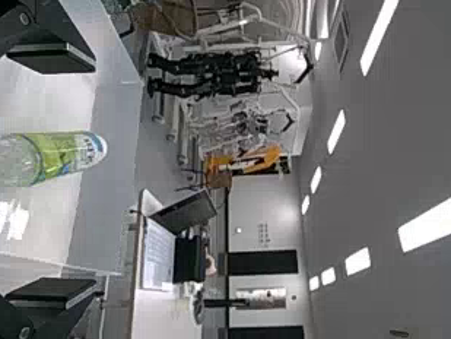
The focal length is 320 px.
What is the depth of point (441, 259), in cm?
278.0
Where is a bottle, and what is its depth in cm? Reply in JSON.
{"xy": [41, 157], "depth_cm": 32.7}
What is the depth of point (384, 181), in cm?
389.2
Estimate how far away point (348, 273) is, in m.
5.246
